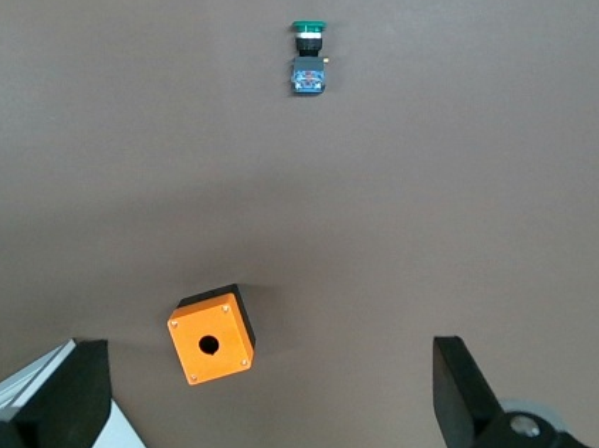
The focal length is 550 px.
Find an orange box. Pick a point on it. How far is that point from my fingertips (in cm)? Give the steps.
Where the fingertips would meet: at (272, 347), depth ≈ 16.4 cm
Orange box: at (209, 326), depth ≈ 59.7 cm
Ahead = object depth − fingertip depth = 59.7 − 16.4 = 43.3 cm
Right of the fingertips ≈ -9.7 cm
Down from the fingertips ≈ 13.5 cm
Total distance = √(ahead² + right² + down²) = √(43.3² + (-9.7)² + 13.5²) = 46.4 cm
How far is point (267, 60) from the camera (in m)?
0.623
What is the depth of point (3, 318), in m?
0.663
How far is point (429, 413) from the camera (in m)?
0.670
